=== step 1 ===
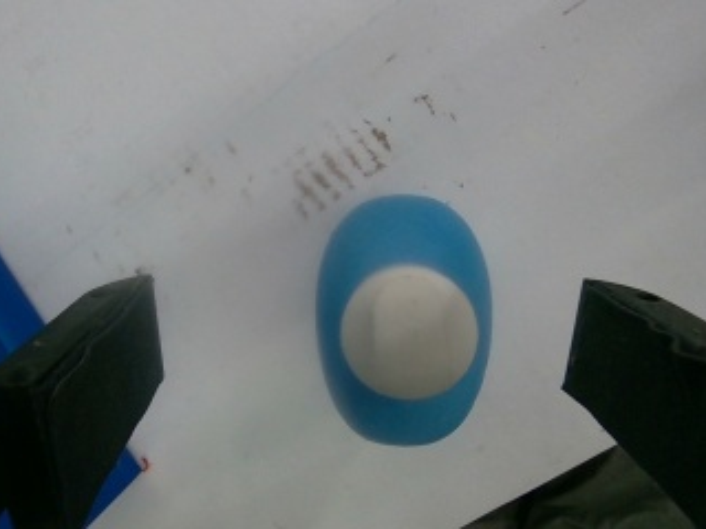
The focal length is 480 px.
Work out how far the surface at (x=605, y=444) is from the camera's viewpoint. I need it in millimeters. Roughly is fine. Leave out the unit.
308

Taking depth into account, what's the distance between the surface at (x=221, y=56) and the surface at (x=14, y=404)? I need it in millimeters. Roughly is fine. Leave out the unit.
285

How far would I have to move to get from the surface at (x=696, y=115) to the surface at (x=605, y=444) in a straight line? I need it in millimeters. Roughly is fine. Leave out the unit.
201

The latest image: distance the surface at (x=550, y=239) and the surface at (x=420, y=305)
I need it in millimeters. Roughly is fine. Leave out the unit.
218

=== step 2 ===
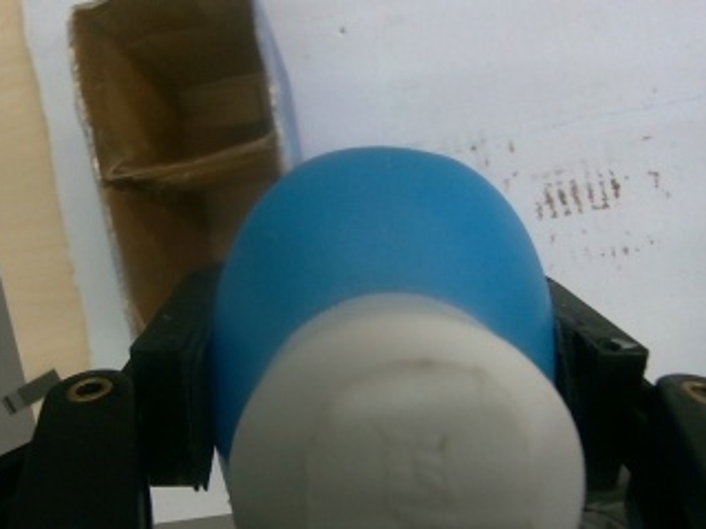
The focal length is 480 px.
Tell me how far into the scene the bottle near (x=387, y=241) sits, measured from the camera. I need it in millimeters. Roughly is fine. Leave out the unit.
80

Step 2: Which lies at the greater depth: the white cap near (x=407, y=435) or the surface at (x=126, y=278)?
surface at (x=126, y=278)

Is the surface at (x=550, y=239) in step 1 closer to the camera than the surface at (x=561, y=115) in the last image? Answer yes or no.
Yes.

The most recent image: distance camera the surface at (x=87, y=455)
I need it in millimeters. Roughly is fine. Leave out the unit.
58

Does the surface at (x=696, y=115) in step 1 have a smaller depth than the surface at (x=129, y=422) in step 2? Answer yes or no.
No.

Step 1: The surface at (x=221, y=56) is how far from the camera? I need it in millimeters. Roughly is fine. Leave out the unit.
295

